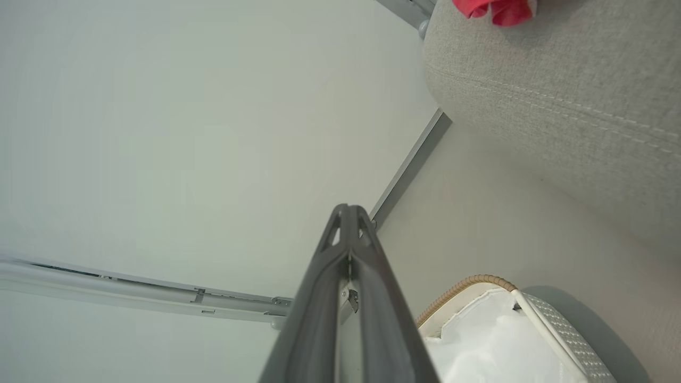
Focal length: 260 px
### i need the depth for the spot at pixel (111, 77)
522 millimetres.

### i need the depth for the spot at pixel (368, 186)
774 millimetres.

### i need the depth for the spot at pixel (154, 212)
714 millimetres.

### i need the depth for the spot at pixel (178, 141)
625 millimetres.

